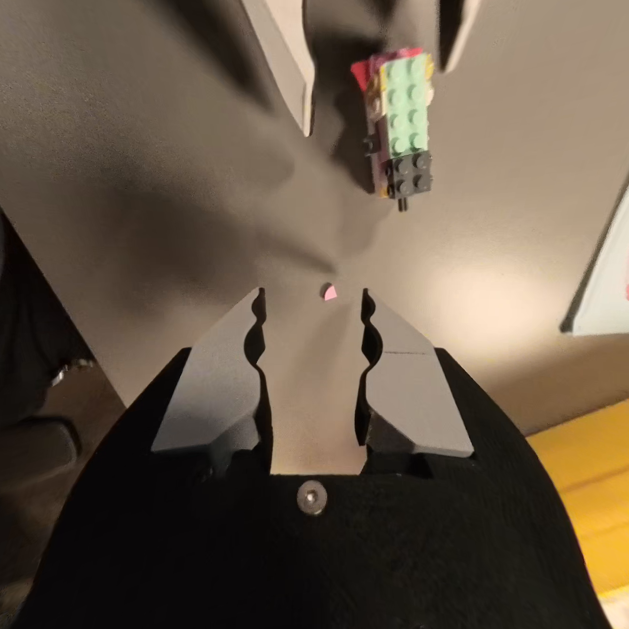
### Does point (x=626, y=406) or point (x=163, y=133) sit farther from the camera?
Point (x=626, y=406)

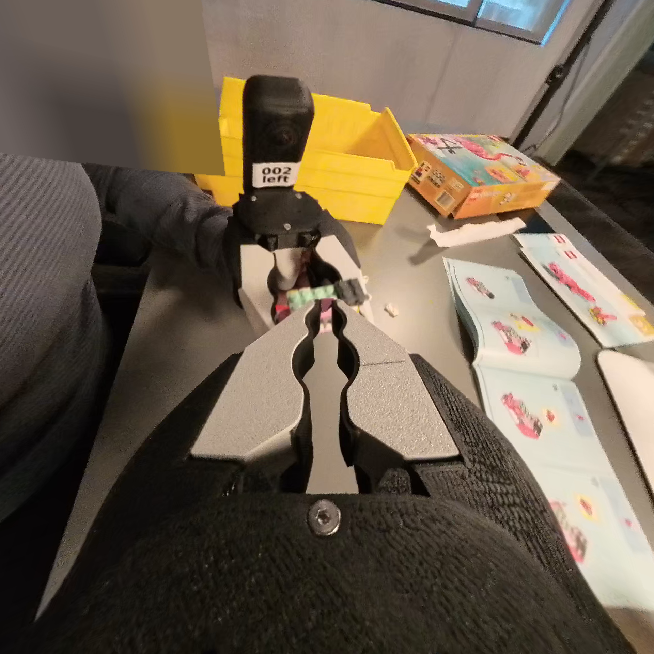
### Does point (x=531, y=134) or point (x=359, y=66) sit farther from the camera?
Point (x=531, y=134)

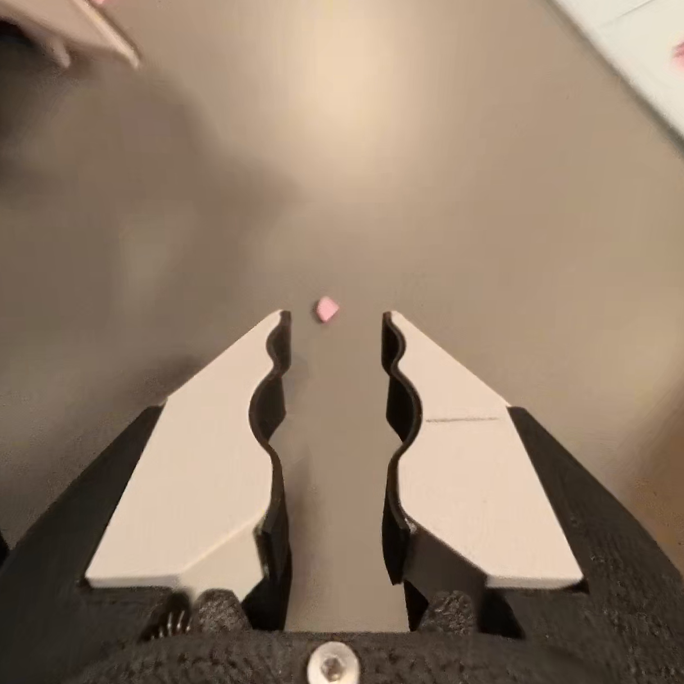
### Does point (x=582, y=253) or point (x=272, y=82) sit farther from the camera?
Point (x=272, y=82)

